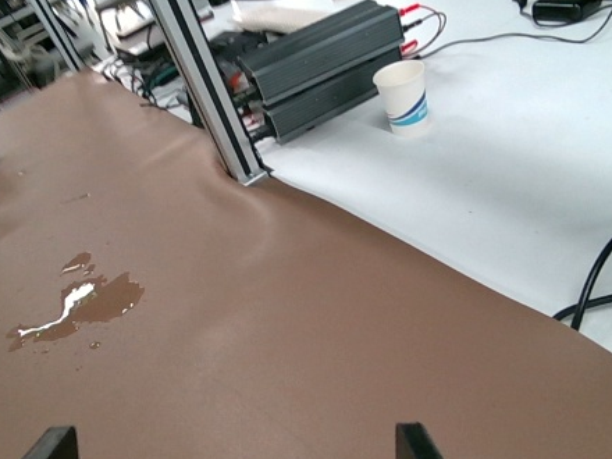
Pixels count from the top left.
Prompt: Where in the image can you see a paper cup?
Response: (402, 98)

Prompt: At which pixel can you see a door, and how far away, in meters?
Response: I can't tell, because I don't see any door.

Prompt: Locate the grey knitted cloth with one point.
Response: I can't spot any grey knitted cloth.

